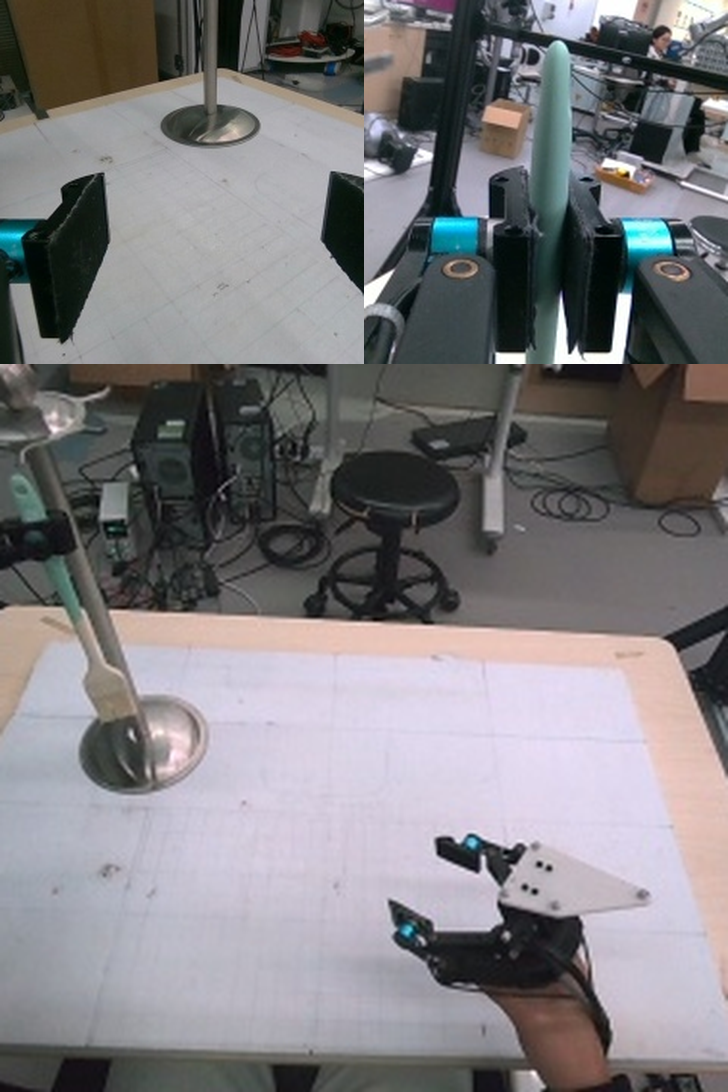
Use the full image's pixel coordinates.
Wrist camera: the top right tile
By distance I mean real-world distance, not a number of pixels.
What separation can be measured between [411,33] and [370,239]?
202.6 cm

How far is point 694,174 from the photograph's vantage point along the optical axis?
12.010 ft

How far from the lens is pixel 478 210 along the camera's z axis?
2301mm

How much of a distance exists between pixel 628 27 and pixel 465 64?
2.738 meters

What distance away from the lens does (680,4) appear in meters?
4.965

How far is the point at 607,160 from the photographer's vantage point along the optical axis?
3231 mm

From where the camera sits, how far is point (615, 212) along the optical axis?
2.641m

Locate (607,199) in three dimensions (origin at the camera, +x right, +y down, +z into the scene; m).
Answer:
(0.396, 0.114, 2.815)

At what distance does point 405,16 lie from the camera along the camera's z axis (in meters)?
3.264

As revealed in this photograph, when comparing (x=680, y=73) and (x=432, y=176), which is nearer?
(x=680, y=73)

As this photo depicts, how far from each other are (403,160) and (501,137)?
2.798 ft

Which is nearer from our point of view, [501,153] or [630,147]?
[501,153]

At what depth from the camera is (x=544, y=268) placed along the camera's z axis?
9.7 centimetres

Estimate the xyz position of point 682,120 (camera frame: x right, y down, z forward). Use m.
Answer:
(1.125, -0.513, 3.627)

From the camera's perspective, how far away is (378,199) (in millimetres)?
2113

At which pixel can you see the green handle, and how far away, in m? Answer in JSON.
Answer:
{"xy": [549, 191], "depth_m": 0.095}

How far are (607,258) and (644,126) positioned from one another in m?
3.539

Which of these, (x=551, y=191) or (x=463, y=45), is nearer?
(x=551, y=191)
